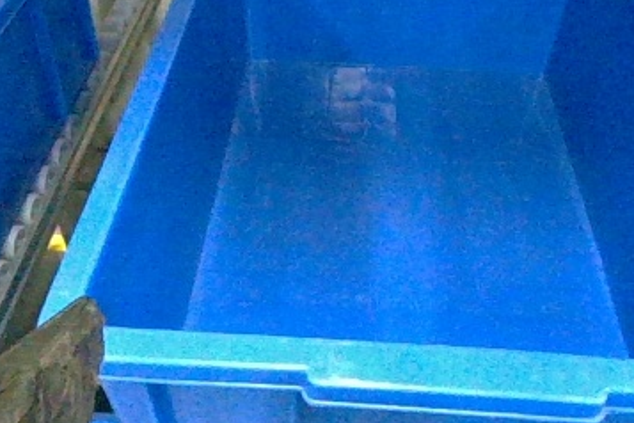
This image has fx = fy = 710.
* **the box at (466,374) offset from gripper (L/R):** 5 cm right
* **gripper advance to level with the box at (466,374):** 13 cm
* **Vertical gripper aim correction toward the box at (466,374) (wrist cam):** down
